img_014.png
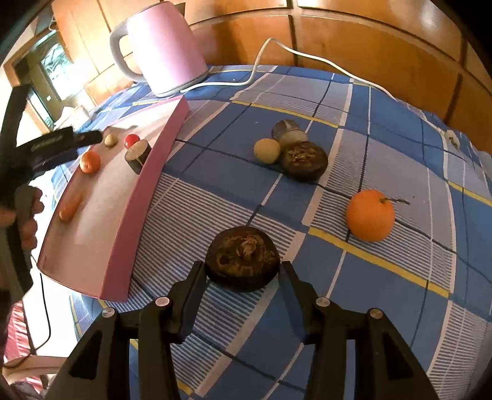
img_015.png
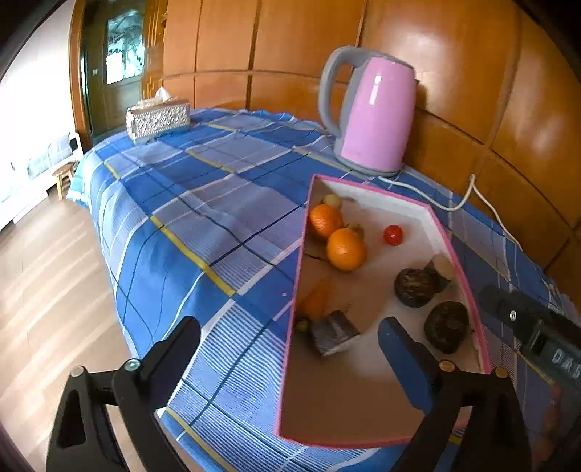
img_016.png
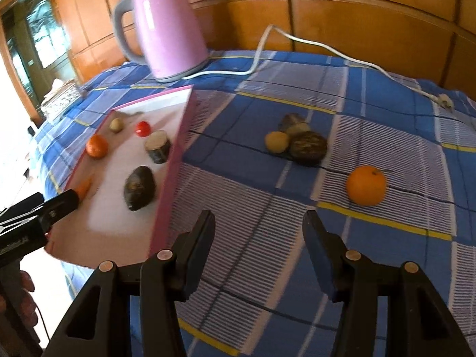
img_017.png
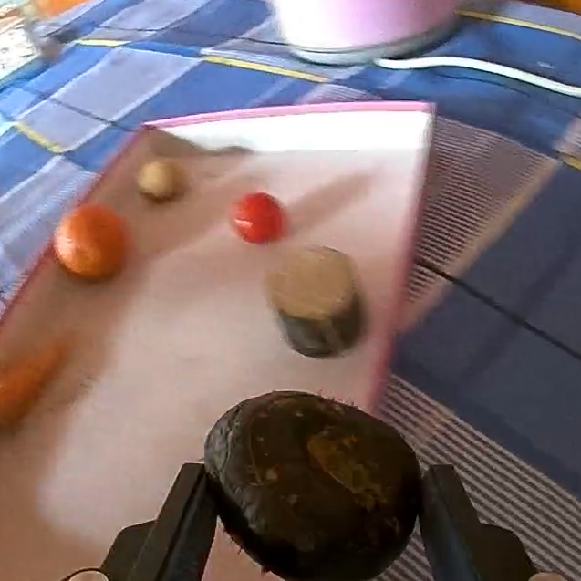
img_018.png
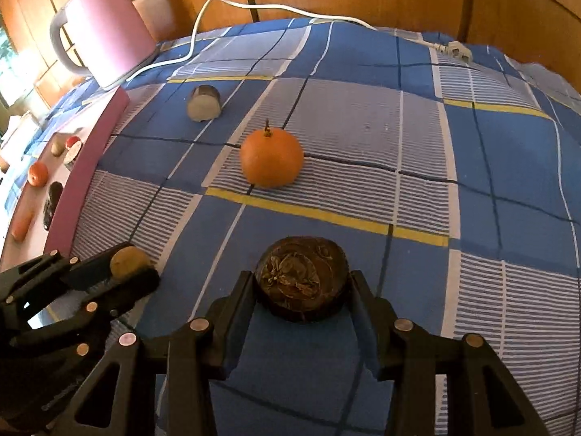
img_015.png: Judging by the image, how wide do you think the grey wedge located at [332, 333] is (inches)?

roughly 1.1 inches

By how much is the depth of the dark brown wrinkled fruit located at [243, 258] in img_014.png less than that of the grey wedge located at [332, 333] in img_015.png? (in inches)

1.3 inches

